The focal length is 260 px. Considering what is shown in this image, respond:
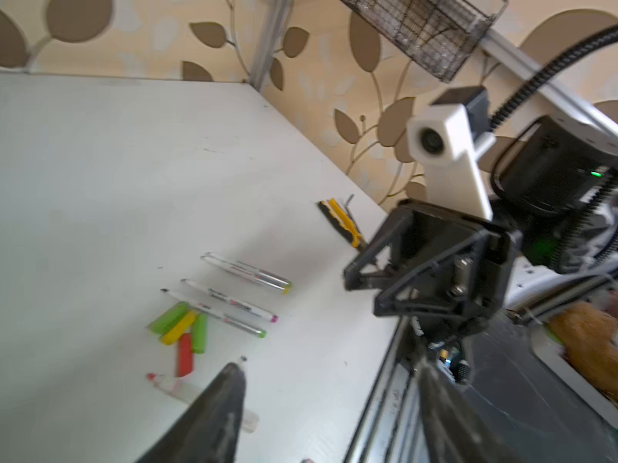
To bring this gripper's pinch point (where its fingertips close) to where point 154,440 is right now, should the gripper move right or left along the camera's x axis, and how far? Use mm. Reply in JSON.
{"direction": "left", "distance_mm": 148}

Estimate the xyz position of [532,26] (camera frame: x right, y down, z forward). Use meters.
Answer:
(0.435, -0.374, 0.462)

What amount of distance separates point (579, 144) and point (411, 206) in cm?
11.9

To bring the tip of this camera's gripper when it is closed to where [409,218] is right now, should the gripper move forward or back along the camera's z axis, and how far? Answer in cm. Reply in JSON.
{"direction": "forward", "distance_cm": 11.0}

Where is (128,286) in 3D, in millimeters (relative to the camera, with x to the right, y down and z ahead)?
(-208, 59, 322)

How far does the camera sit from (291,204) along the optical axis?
0.545 m

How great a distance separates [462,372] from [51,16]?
90.0 cm

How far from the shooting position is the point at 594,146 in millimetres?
160

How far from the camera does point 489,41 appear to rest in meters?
0.492

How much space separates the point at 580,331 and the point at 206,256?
0.820 metres

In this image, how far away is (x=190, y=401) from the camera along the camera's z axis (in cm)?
27.7

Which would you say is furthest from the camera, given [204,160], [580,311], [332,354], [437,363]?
[580,311]

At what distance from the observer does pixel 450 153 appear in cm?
15.6

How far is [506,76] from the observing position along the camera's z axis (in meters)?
0.513

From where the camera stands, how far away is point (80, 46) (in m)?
0.503

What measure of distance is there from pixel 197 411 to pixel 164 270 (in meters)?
0.317

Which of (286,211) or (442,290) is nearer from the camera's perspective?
(442,290)

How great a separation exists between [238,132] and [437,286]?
0.567 m

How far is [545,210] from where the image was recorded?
0.194m

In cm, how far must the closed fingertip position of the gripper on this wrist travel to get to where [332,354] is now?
30.7

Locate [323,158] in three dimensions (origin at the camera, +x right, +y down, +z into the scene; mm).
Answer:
(43, -194, 732)

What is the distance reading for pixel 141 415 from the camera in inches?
10.15

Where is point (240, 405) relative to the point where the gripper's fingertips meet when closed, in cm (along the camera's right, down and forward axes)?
(-3.2, 0.7, 0.0)

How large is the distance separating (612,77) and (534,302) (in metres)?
0.486

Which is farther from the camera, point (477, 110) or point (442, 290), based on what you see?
point (442, 290)

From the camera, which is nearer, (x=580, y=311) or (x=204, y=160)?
(x=204, y=160)

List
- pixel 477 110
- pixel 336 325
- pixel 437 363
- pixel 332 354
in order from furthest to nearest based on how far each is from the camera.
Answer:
1. pixel 437 363
2. pixel 336 325
3. pixel 332 354
4. pixel 477 110
